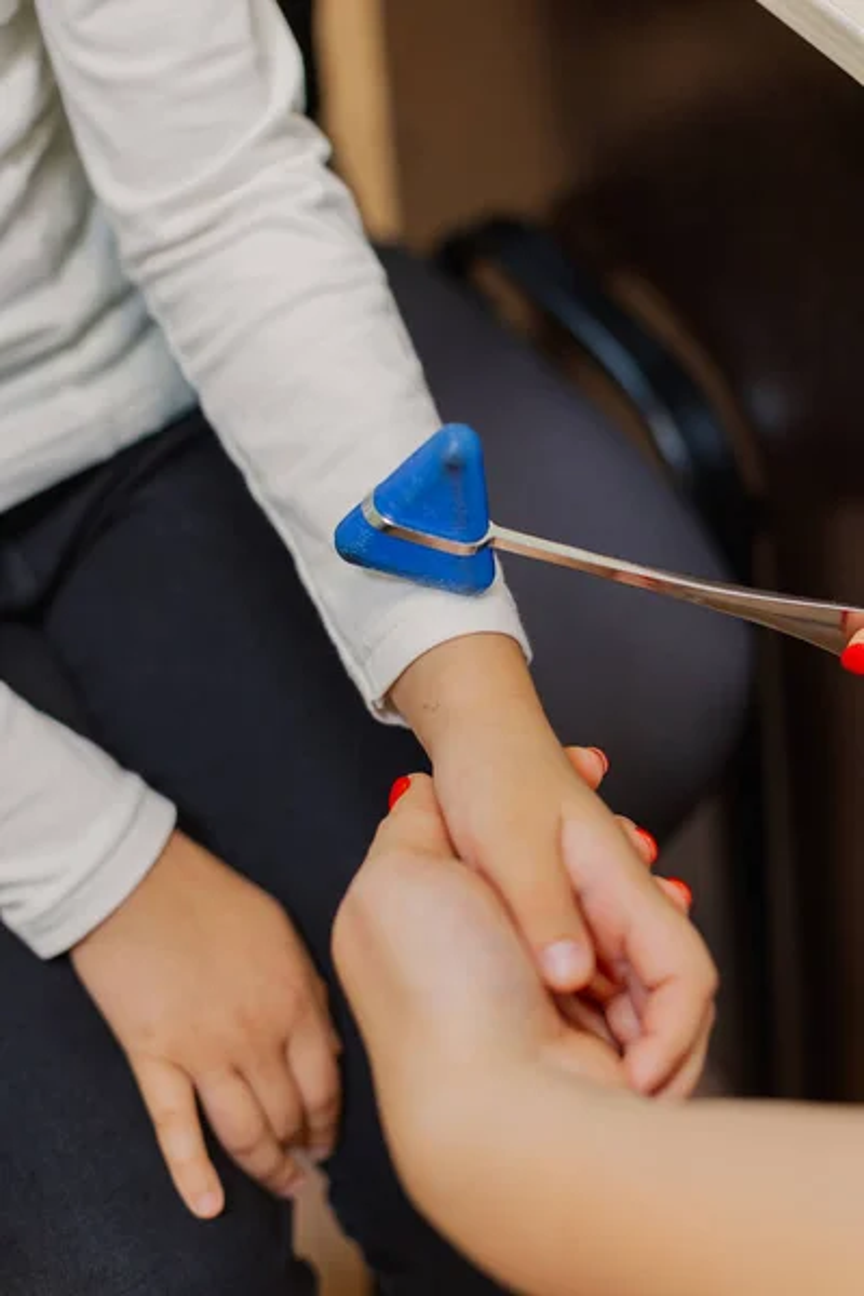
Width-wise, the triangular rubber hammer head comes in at 6 cm.
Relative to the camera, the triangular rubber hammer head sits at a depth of 75 cm.
